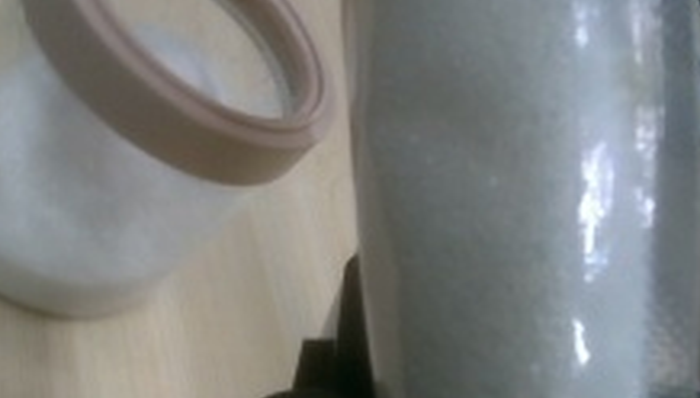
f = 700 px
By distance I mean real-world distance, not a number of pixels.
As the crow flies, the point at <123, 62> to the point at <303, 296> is 16 centimeters.
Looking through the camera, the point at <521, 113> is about 6 centimeters away.
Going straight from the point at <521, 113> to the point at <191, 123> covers 11 centimeters.
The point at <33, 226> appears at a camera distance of 18 centimeters.
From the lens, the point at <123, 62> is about 15 centimeters away.
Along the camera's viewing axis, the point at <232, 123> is 16 centimeters out.
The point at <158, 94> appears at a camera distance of 15 centimeters.
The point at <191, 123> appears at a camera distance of 15 centimeters.
